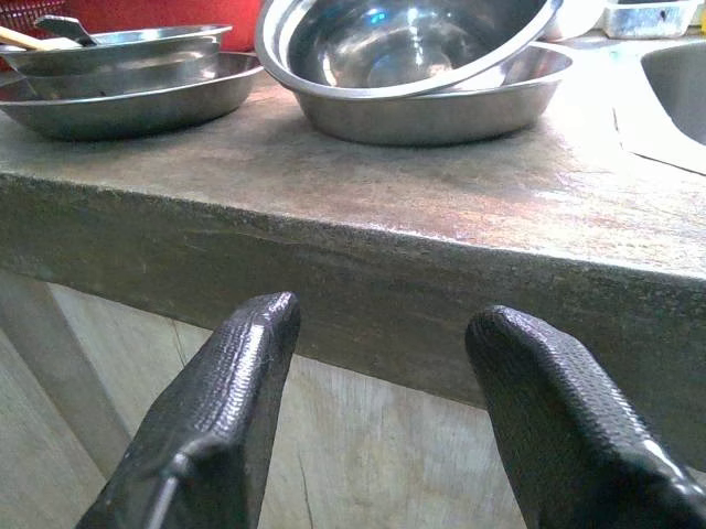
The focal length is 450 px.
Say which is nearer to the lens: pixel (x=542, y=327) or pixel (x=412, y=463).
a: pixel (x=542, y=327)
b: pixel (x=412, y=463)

a

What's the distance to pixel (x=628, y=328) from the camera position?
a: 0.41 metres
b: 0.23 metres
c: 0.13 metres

c

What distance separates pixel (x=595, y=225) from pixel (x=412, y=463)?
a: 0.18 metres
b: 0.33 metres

a

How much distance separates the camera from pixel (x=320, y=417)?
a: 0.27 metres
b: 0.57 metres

a

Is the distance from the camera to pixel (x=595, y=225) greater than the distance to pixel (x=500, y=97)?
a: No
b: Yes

a

